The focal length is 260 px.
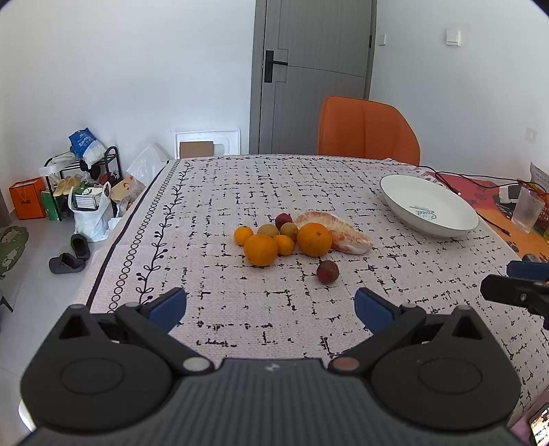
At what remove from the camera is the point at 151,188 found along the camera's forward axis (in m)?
0.444

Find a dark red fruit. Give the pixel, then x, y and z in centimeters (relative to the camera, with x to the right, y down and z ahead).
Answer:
(328, 272), at (5.9, 4.6, 26.4)

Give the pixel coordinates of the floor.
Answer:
(43, 237)

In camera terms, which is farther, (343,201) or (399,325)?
(343,201)

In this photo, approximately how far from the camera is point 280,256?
1.016 feet

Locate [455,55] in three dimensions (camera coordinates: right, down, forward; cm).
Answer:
(89.4, -84.8, 77.9)

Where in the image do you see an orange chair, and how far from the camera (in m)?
(367, 130), 0.912 m

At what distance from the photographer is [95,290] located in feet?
0.749

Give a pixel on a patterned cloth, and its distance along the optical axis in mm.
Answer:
[213,192], 437 mm

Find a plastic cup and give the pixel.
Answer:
(527,211)

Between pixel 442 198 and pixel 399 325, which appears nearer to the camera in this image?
pixel 399 325

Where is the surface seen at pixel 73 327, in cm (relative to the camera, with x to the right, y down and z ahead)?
(-7.2, 3.5, 6.6)

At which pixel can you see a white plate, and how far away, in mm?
(408, 196), 456 mm

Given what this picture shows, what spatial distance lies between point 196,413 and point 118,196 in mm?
1791

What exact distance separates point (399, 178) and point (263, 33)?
4.964ft

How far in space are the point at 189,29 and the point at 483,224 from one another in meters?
1.842

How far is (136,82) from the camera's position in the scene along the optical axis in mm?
1367

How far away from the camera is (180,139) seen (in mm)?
1649

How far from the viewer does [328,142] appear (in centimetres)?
80.8

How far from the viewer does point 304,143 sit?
5.970 feet

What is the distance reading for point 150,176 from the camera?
1539 mm

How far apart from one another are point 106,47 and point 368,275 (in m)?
2.027

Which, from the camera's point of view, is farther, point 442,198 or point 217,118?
point 217,118
